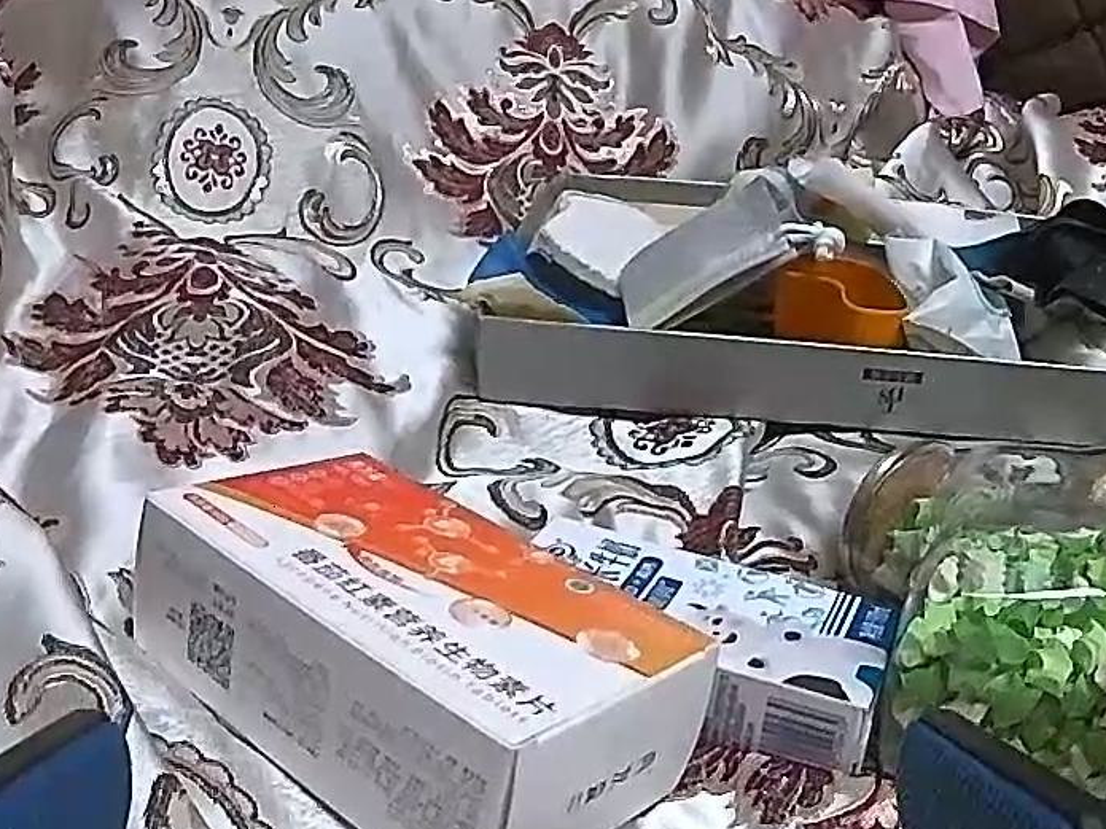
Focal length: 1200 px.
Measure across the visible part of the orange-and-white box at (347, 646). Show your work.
True span ≈ 14.3 cm
Endpoints: (139, 535), (652, 808)
Apparent span = √((652 − 139)² + (808 − 535)²) = 581 px
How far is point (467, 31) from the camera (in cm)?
71.0
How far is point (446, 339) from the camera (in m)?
0.528
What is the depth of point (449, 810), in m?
0.233
